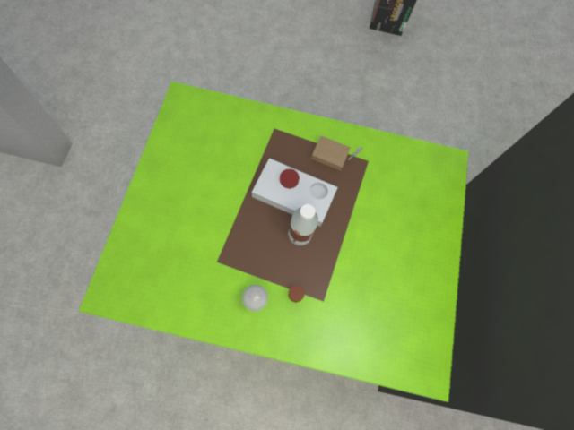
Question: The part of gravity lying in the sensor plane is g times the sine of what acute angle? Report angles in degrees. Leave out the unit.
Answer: 20

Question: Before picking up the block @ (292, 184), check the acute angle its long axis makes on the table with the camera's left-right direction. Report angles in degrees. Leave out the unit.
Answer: 24

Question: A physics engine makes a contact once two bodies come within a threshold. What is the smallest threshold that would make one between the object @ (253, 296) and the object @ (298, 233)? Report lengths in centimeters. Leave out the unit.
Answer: 13

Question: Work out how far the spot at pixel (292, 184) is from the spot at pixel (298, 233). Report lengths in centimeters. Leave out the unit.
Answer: 14

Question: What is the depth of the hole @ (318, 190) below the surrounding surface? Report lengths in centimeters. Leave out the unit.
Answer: 2

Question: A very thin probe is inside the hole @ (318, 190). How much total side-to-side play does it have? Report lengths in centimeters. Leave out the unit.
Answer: 4

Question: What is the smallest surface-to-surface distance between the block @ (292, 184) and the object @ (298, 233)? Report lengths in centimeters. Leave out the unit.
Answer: 1

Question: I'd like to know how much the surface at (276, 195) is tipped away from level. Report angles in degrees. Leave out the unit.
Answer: 1

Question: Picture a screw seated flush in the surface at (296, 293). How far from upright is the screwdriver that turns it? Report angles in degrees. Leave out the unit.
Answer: 0

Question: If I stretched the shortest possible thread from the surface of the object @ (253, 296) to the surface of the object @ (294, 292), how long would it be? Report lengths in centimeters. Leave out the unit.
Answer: 5

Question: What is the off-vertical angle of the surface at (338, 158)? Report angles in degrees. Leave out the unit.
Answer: 90

